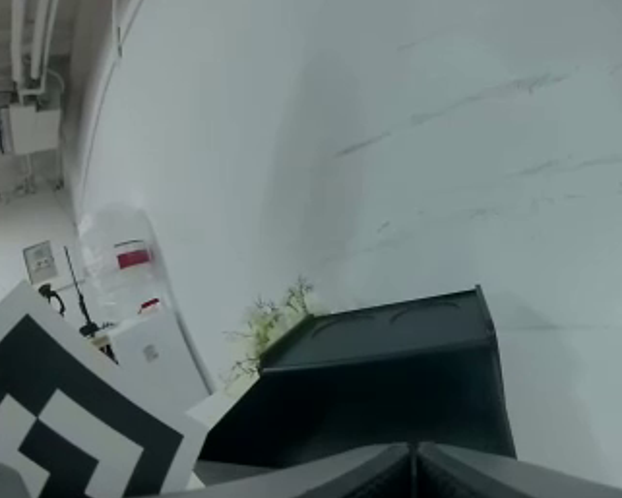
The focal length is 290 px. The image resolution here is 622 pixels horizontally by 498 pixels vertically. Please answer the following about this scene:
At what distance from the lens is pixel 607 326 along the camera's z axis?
0.207 metres

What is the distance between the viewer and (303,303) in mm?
418

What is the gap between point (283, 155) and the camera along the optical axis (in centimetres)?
54.7

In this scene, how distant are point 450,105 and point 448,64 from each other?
52 millimetres

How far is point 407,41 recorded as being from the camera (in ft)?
1.121

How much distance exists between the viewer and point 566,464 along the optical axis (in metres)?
0.241

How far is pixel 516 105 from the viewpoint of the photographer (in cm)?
26.0

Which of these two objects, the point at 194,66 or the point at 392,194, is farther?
the point at 194,66

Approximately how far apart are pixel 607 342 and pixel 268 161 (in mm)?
614

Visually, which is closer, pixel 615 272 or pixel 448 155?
pixel 615 272

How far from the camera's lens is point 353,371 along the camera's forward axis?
237 mm

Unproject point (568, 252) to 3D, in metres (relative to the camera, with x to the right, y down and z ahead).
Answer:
(0.272, -0.007, 0.237)

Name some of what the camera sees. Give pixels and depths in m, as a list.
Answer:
- box [369,371]: 0.231 m

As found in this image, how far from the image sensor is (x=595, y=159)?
0.675 ft

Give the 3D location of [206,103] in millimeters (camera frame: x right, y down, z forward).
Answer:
(-264, -350, 724)

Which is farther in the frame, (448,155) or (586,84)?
(448,155)

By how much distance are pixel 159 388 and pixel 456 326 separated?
123.4 centimetres

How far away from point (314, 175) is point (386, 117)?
15.8 centimetres
